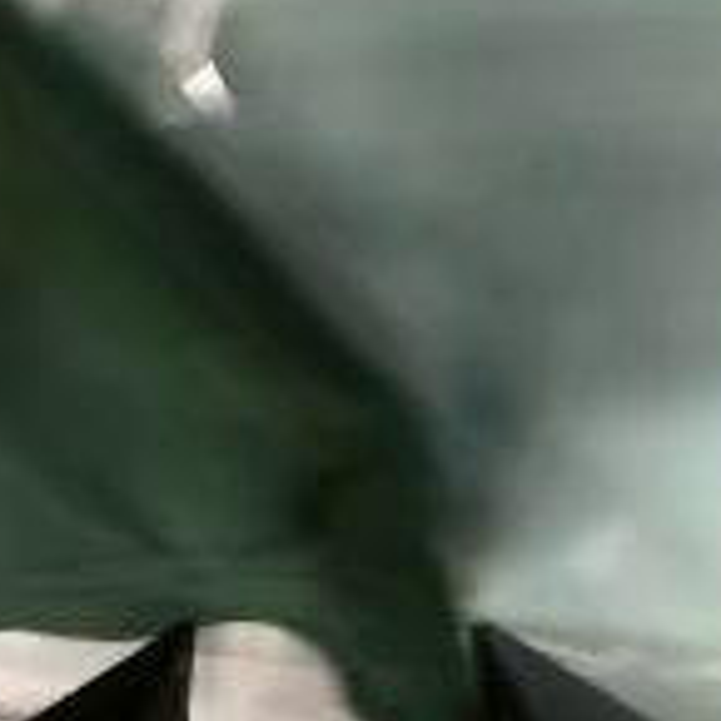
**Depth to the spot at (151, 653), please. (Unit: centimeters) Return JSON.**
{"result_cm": 17.2}

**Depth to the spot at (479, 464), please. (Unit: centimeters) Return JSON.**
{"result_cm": 15.6}

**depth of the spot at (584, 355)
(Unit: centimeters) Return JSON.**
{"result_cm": 13.5}

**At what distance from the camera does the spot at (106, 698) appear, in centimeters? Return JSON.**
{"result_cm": 15.2}

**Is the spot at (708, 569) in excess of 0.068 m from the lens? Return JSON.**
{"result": true}

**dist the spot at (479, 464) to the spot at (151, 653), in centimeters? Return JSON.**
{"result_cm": 5.9}

